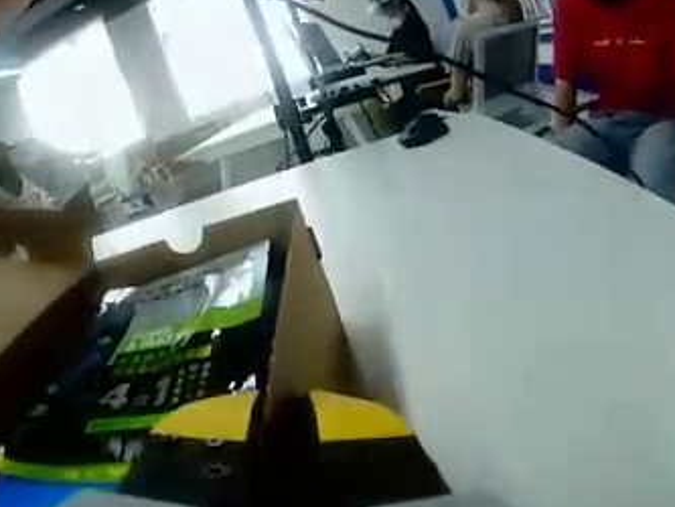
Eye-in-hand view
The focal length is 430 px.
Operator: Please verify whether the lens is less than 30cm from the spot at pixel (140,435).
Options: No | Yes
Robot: Yes
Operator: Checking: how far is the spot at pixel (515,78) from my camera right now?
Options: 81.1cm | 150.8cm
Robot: 150.8cm
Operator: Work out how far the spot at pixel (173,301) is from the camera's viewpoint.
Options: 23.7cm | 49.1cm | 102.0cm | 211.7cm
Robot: 23.7cm
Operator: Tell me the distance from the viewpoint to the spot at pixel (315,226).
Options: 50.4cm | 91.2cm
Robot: 50.4cm
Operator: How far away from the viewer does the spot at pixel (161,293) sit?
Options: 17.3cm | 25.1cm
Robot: 25.1cm
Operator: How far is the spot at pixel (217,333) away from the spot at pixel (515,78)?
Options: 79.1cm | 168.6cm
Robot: 168.6cm
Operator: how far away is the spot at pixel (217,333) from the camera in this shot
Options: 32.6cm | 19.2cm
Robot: 19.2cm
